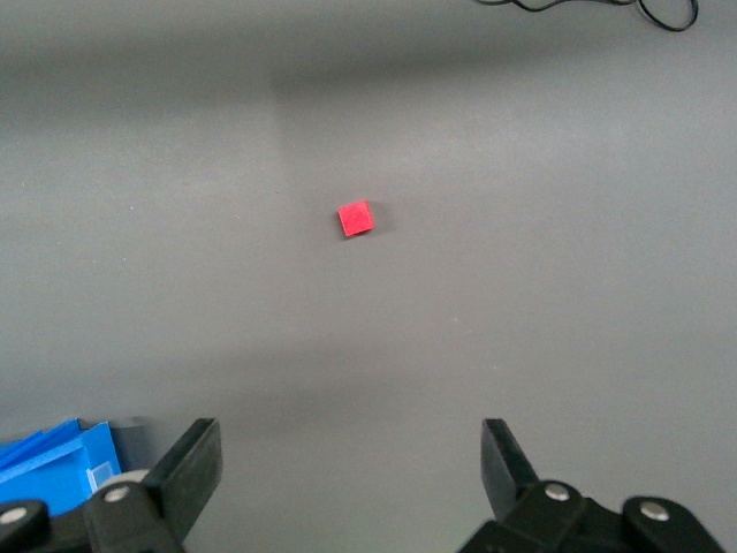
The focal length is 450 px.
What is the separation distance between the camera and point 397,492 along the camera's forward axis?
632 mm

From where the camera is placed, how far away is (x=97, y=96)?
567 mm

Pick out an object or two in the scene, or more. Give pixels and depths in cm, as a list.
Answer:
- red cube (355, 218): 57.1 cm

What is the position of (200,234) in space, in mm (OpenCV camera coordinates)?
(-226, -58, 588)

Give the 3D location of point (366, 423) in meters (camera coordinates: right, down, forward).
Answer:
(-0.007, 0.202, 0.619)

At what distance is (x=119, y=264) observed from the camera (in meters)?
0.60

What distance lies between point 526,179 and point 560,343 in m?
0.22

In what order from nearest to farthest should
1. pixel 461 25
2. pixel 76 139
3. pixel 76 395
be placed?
pixel 461 25
pixel 76 139
pixel 76 395

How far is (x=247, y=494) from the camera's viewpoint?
0.64m

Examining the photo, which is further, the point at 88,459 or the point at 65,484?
the point at 65,484

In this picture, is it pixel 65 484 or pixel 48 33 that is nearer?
pixel 48 33

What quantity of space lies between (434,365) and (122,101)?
533 millimetres

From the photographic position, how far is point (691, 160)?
0.55 meters

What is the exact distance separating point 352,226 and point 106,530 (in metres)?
0.50

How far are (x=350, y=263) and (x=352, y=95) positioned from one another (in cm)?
21.2

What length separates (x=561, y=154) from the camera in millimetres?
558

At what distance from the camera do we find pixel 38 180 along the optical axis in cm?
58.7

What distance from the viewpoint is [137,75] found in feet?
1.84
